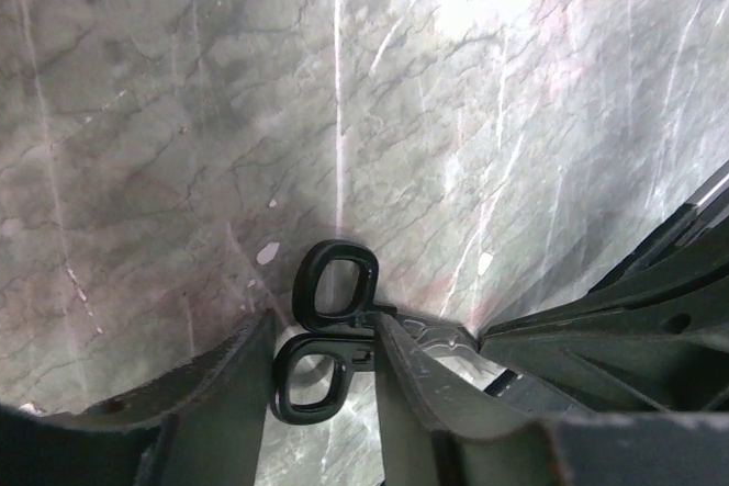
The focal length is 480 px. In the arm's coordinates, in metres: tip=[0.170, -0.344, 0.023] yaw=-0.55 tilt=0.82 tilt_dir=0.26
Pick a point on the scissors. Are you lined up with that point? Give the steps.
Scissors: at (338, 337)
Spot straight below the gripper: (309, 313)
Gap right in the picture ≈ 0.010 m
Gap up in the picture ≈ -0.010 m
Picture right, in the arm's axes = (cos(yaw), sin(yaw)) = (cos(-0.55), sin(-0.55)) = (0.853, -0.523)
Picture up, in the arm's axes = (-sin(yaw), cos(yaw)) = (0.523, 0.853)
Move = gap right · picture right + gap up · picture up = 0.010 · (0.853, -0.523) + (-0.010) · (0.523, 0.853) = (0.003, -0.014) m
New position = tip + move = (0.170, -0.344) + (0.003, -0.014) = (0.173, -0.358) m
Distance to move = √(0.003² + (-0.014)²) = 0.014 m
Lined up (within 0.02 m)? 0.014 < 0.02, so yes
